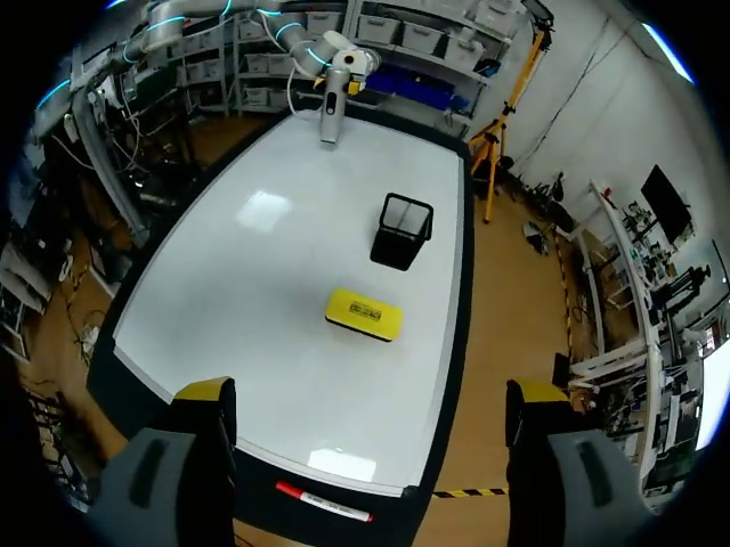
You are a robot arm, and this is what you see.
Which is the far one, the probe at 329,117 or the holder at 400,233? the probe
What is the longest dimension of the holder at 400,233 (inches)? 4.7 inches
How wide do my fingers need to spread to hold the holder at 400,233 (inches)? 2.9 inches
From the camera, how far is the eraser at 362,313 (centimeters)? 34.3 centimeters
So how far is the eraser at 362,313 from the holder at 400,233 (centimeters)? 12.9 centimeters
